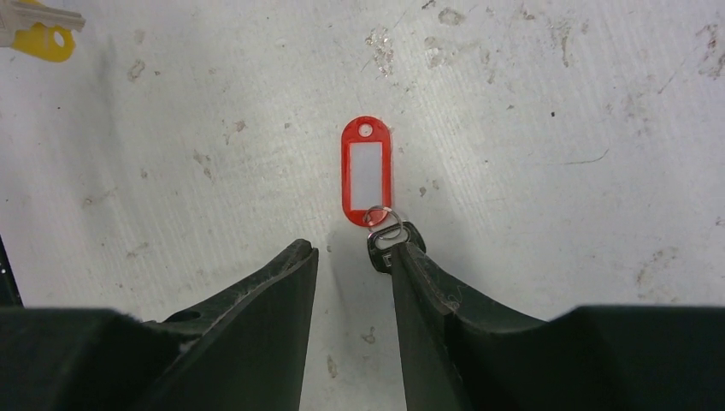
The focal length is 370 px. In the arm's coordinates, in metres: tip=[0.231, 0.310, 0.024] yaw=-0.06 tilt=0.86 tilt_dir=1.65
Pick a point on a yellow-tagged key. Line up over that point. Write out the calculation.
Yellow-tagged key: at (46, 49)
Going straight down, the gripper lands at: (360, 244)
Offset right in the image ≈ -0.130 m
Offset up in the image ≈ 0.085 m
Image right, in the arm's axes = (cos(yaw), sin(yaw)) = (cos(-0.06), sin(-0.06)) = (0.998, -0.060)
Image up, in the arm's axes = (-sin(yaw), cos(yaw)) = (0.060, 0.998)
Move = offset right · image right + offset up · image up = -0.130 · (0.998, -0.060) + 0.085 · (0.060, 0.998) = (-0.125, 0.093) m
Target = tip + move = (0.231, 0.310) + (-0.125, 0.093) = (0.106, 0.403) m
Length of the move = √((-0.125)² + 0.093²) = 0.156 m
Lined up before moving (within 0.02 m)? 0.156 ≥ 0.02, so no
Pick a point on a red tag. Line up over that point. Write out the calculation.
Red tag: at (366, 134)
Going straight down, the gripper lands at: (360, 244)
Offset right in the image ≈ 0.003 m
Offset up in the image ≈ 0.049 m
Image right, in the arm's axes = (cos(yaw), sin(yaw)) = (cos(-0.06), sin(-0.06)) = (0.998, -0.060)
Image up, in the arm's axes = (-sin(yaw), cos(yaw)) = (0.060, 0.998)
Move = offset right · image right + offset up · image up = 0.003 · (0.998, -0.060) + 0.049 · (0.060, 0.998) = (0.006, 0.049) m
Target = tip + move = (0.231, 0.310) + (0.006, 0.049) = (0.237, 0.359) m
Length of the move = √(0.006² + 0.049²) = 0.049 m
Lined up before moving (within 0.02 m)? 0.049 ≥ 0.02, so no
